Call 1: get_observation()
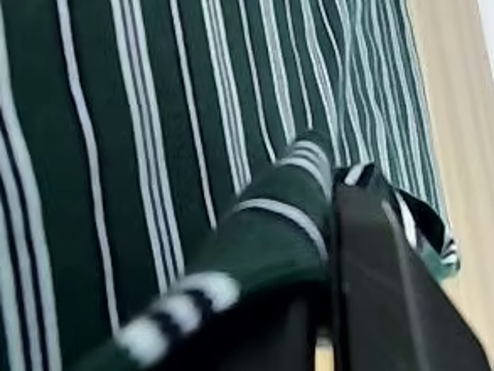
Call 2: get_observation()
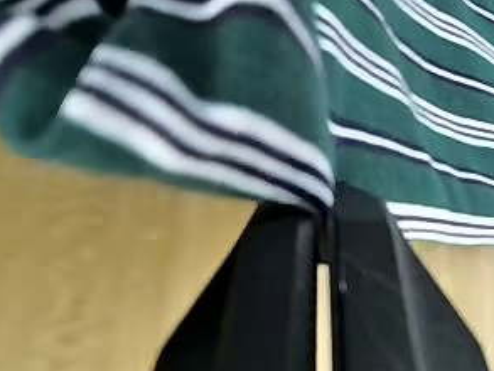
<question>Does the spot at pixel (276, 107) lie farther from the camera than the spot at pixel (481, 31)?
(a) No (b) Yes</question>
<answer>(a)</answer>
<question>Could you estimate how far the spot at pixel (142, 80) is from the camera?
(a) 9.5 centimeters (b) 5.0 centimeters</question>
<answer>(a)</answer>
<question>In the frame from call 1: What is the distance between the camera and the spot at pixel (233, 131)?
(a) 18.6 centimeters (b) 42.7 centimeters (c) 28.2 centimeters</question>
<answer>(a)</answer>
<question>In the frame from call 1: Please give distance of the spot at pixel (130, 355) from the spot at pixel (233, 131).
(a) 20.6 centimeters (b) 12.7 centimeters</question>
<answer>(b)</answer>
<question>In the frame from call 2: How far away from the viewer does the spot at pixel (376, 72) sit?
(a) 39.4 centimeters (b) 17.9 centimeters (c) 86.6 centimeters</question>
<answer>(b)</answer>
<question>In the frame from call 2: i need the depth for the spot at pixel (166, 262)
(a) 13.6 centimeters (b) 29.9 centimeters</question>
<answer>(a)</answer>
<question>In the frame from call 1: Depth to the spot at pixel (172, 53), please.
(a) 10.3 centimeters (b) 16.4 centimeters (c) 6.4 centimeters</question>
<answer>(b)</answer>
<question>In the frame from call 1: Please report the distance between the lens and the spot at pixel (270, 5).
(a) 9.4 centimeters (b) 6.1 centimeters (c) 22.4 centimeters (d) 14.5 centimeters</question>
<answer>(c)</answer>
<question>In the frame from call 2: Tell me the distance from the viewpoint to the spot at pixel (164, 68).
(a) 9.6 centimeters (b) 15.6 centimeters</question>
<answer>(a)</answer>
